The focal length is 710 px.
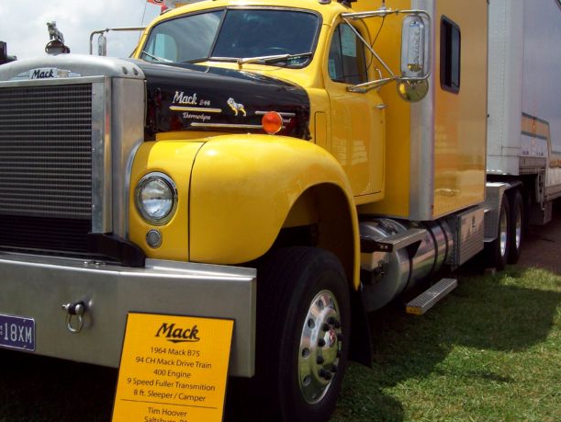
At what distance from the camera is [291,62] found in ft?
15.7

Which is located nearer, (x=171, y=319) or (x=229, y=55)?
(x=171, y=319)

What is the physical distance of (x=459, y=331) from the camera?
598 centimetres

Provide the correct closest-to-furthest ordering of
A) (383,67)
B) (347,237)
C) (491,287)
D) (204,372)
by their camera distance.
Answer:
(204,372) < (347,237) < (383,67) < (491,287)

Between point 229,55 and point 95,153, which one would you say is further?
point 229,55

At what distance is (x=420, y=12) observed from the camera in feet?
15.3

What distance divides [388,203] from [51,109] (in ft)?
10.2

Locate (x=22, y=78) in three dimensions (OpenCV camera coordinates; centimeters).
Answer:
(-130, -67, 354)

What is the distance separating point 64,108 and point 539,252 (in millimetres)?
9141

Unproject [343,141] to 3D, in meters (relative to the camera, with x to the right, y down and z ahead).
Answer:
(0.43, -0.48, 4.86)

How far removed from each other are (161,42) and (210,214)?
2575mm

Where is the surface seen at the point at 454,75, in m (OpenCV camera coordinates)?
(1.63, -1.26, 6.65)

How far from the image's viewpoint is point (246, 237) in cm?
318

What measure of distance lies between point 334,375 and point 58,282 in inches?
61.5

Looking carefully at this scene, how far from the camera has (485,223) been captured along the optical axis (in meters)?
8.57

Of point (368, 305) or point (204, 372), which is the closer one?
point (204, 372)

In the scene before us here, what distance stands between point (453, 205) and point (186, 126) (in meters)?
3.53

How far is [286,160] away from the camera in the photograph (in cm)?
344

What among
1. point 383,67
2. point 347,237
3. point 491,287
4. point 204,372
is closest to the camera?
point 204,372

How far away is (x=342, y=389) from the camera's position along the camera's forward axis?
4.37m

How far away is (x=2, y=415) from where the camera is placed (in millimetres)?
3843

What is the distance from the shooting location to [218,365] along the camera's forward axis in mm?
3044

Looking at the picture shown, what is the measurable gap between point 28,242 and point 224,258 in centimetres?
110
